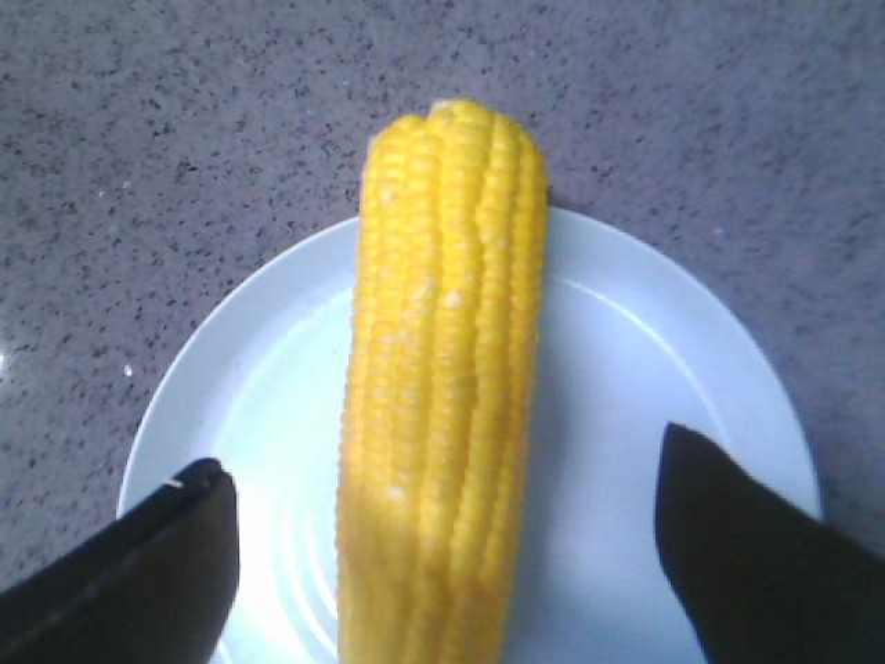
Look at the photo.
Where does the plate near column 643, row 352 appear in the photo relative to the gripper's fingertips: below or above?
above

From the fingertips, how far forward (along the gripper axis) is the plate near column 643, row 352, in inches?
3.4 inches

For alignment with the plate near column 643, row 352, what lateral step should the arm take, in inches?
right 2.2 inches

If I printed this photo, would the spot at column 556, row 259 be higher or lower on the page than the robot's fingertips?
higher

